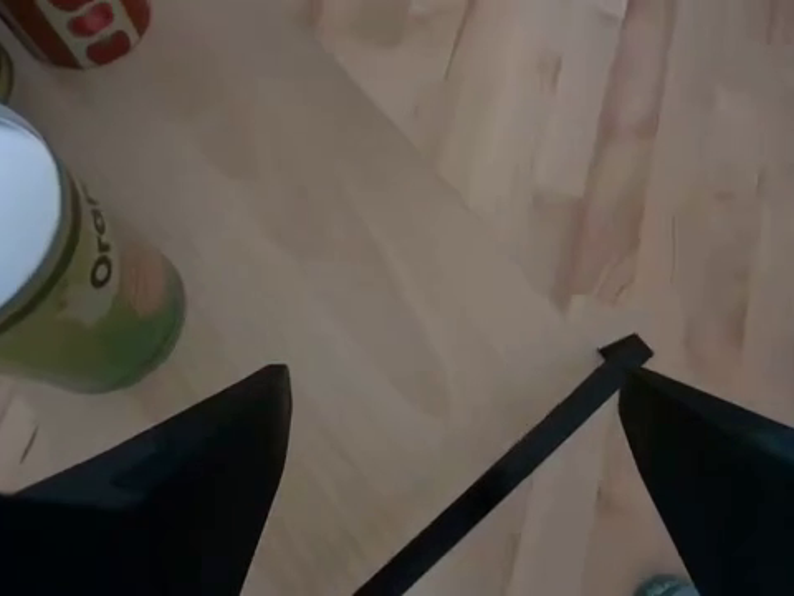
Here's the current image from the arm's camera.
the red-labelled can @ (80,33) L/R ... left
fingertips to the red-labelled can @ (80,33) along approach axis ... 16 centimetres
